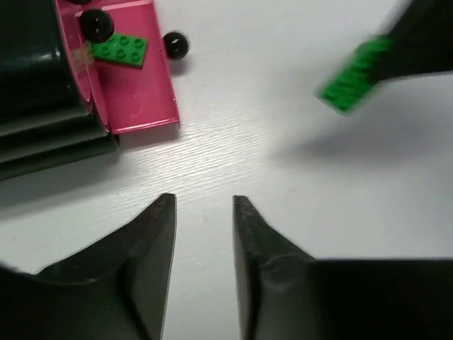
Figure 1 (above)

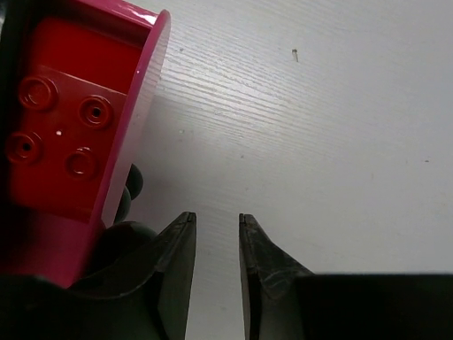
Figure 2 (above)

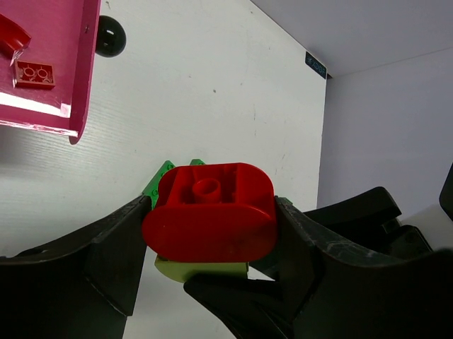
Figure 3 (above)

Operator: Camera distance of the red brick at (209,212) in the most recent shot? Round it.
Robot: 0.12 m.
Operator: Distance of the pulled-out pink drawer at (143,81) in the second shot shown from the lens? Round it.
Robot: 0.10 m.
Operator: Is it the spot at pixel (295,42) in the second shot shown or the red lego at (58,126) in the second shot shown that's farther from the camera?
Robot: The spot at pixel (295,42) in the second shot shown.
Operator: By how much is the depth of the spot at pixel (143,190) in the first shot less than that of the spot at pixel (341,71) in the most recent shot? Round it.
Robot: 0.40 m.
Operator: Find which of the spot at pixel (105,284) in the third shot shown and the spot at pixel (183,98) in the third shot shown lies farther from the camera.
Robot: The spot at pixel (183,98) in the third shot shown.
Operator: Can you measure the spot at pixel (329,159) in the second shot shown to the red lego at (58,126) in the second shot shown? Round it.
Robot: 0.24 m.
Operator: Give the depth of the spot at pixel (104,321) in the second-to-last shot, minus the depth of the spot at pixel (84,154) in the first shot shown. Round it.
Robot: -0.30 m.
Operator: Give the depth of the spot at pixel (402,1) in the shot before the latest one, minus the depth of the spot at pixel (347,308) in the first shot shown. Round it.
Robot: 0.25 m.
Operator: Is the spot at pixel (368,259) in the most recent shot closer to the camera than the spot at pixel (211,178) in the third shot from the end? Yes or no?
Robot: Yes.
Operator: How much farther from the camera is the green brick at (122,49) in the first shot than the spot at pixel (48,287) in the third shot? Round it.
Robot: 0.32 m.
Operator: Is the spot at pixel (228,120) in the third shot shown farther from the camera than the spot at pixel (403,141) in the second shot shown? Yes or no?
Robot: Yes.
